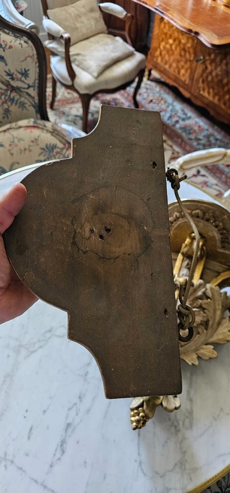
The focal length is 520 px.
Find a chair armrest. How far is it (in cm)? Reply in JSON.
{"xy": [65, 37], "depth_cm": 293.1}
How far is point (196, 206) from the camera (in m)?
1.80
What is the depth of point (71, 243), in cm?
143.9
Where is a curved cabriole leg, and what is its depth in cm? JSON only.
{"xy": [138, 87], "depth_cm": 342.0}
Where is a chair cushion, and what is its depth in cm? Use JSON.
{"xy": [104, 79], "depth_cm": 306.3}
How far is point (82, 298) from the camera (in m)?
1.43
